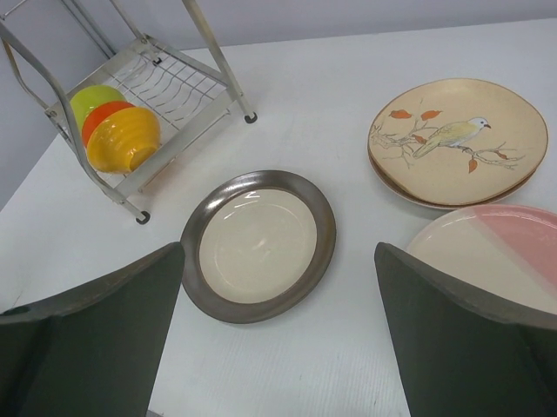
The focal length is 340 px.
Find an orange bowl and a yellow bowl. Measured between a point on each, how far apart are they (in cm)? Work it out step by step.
Orange bowl: at (109, 108), depth: about 51.7 cm
Yellow bowl: at (124, 139), depth: about 48.7 cm
Difference in the image plane: about 6.9 cm
Depth difference = 51.7 - 48.7 = 3.0 cm
Distance = sqrt(difference in the image plane^2 + depth difference^2) = sqrt(6.9^2 + 3.0^2) = 7.5 cm
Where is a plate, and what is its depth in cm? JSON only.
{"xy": [457, 141], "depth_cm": 45.5}
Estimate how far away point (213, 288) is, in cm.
43.9
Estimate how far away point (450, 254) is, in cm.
37.1
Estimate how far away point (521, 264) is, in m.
0.35
